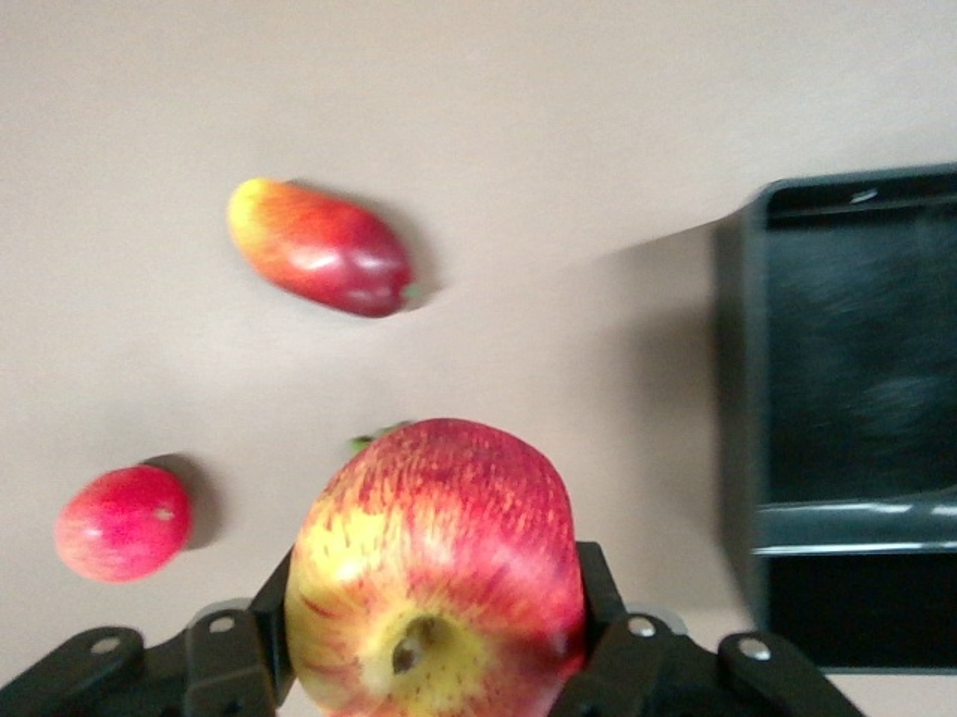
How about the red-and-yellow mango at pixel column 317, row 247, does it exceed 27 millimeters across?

Yes.

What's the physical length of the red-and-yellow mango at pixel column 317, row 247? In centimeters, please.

12.0 centimeters.

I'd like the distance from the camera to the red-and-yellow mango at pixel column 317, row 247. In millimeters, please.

325 millimeters.

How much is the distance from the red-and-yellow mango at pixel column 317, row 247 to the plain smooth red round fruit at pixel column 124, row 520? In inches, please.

8.7 inches.

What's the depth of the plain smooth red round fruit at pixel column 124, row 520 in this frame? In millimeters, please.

371 millimeters.

